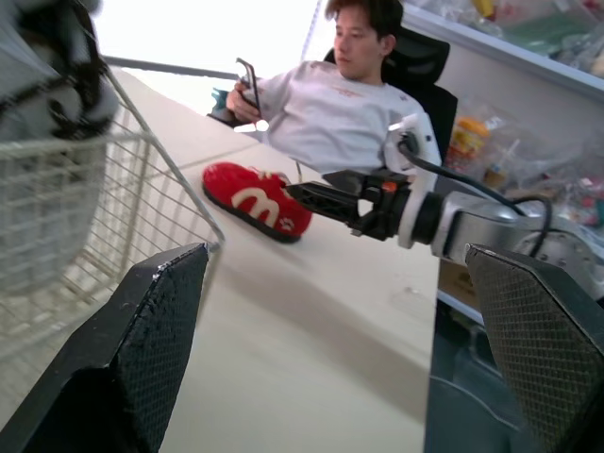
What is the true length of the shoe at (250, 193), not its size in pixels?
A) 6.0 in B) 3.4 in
A)
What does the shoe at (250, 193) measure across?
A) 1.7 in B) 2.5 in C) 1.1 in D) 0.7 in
B)
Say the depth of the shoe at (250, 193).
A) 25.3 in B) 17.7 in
B)
